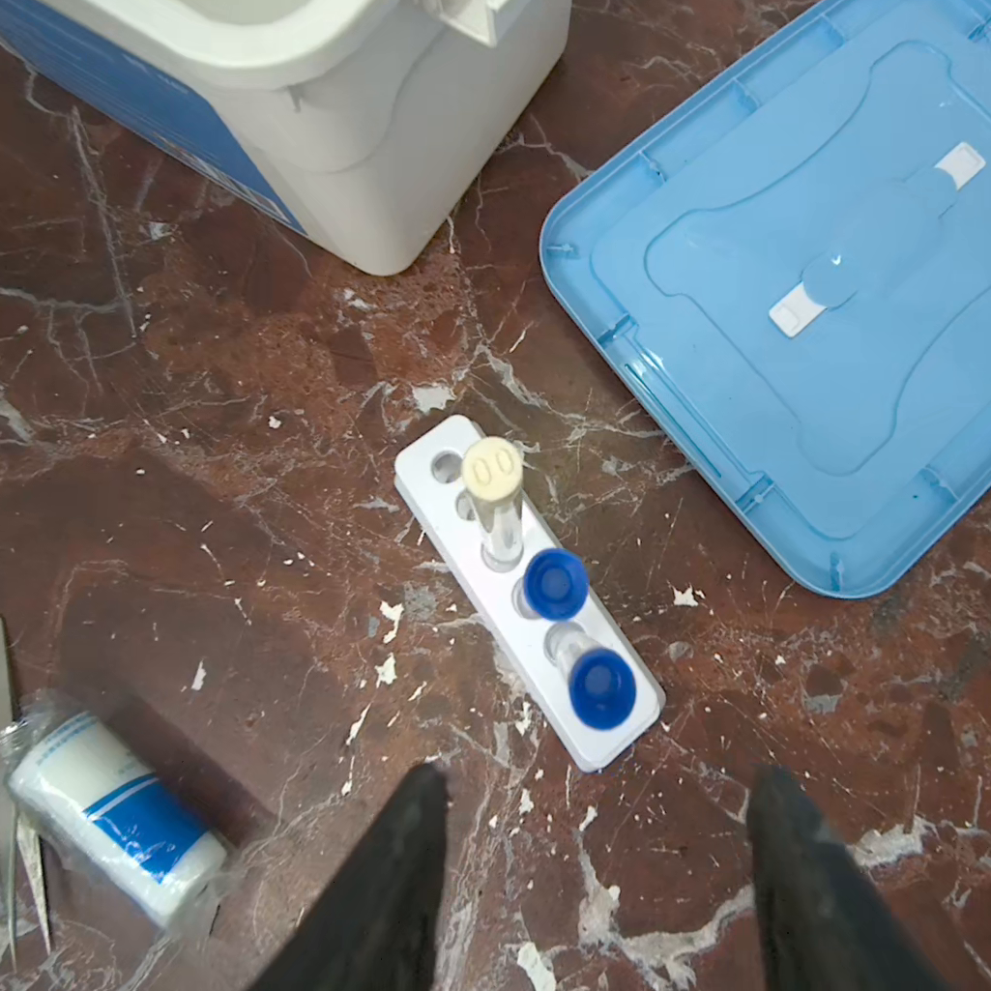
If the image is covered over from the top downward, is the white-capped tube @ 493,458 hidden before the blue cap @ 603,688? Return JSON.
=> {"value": "yes"}
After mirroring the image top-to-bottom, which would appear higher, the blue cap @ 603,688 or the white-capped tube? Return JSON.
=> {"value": "the blue cap"}
